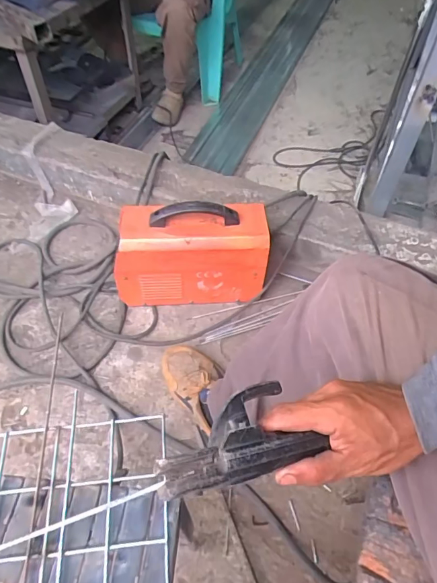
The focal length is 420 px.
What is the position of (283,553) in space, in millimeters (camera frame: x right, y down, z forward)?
(110, 441, 708)

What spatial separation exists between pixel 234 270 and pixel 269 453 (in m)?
0.624

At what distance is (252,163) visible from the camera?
175.2 centimetres

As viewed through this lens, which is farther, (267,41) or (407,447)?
(267,41)

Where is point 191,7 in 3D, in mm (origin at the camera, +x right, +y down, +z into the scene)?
(-96, -1022, 1510)

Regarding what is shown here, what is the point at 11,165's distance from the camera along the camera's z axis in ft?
3.991

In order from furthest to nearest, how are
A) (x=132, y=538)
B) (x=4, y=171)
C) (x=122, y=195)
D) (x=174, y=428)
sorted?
1. (x=4, y=171)
2. (x=122, y=195)
3. (x=174, y=428)
4. (x=132, y=538)

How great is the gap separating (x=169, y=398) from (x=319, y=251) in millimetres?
490

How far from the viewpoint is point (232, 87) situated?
213.3cm

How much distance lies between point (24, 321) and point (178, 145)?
1.147m

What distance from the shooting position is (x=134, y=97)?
1.902 meters

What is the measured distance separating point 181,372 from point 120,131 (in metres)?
1.408

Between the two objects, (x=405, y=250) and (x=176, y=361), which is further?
(x=405, y=250)

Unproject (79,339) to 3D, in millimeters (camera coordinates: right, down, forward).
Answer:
(-313, 108, 943)

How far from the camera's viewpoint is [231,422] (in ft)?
1.061

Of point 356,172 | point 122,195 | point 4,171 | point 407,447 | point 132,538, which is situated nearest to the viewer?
point 407,447

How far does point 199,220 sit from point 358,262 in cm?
47.2

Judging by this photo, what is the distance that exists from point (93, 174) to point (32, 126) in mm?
286

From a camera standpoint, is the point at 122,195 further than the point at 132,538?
Yes

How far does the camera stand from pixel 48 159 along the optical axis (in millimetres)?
1130

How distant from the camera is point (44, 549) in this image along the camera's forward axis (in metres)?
0.370

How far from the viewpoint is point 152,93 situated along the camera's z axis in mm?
2002

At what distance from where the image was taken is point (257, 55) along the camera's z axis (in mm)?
2368
